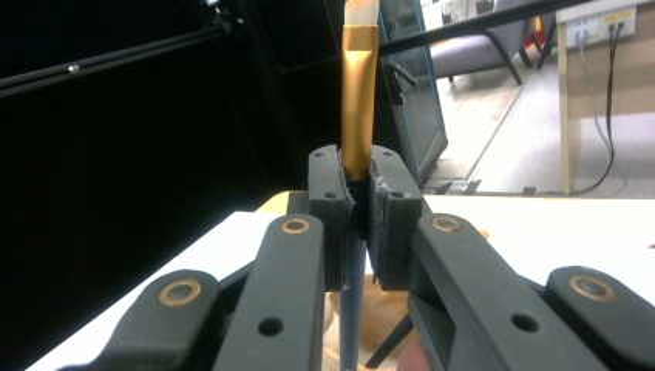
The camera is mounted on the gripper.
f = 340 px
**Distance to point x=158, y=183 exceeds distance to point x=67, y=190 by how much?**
0.207 m

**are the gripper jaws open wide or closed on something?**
closed on something

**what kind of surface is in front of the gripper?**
a white tabletop

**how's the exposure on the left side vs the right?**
left very dark, right bright

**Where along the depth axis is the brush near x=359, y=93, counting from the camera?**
0.102 m

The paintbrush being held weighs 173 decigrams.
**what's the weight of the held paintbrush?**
The held paintbrush weighs 173 decigrams.

